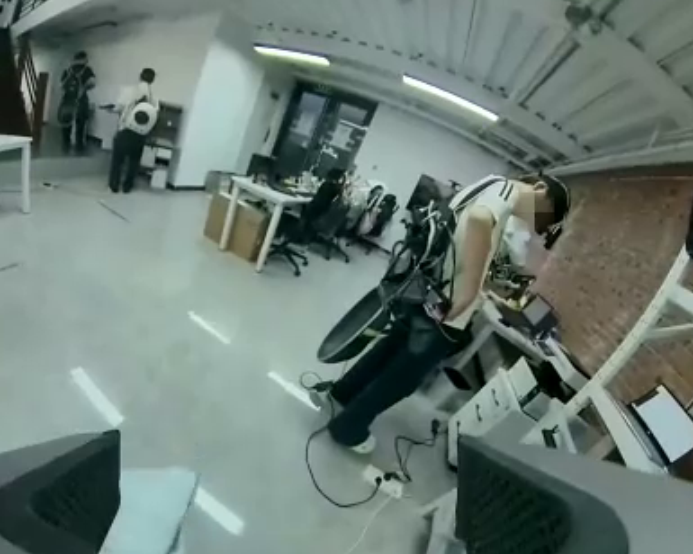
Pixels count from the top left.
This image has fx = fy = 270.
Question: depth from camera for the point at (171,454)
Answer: 0.84 meters

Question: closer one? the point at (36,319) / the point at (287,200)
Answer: The point at (36,319)

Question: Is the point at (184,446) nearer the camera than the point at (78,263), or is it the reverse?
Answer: The point at (184,446)

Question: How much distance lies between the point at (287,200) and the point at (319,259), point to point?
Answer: 1.35 meters

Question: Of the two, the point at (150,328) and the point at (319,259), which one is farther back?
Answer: The point at (319,259)

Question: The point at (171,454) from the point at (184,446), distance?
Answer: 0.07 meters

